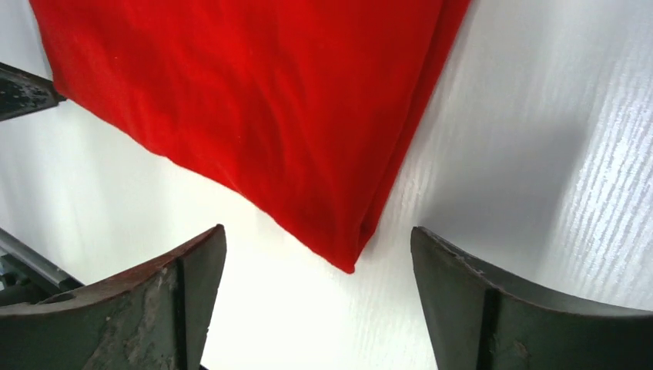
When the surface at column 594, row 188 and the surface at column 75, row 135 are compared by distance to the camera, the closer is the surface at column 594, row 188.
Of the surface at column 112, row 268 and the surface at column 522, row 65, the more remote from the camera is the surface at column 112, row 268.
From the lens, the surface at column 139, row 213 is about 10.4 inches away.
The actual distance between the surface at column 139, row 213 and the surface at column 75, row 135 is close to 3.8 inches.
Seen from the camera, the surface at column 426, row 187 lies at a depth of 5.6 inches.
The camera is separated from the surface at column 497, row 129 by 4.8 inches.
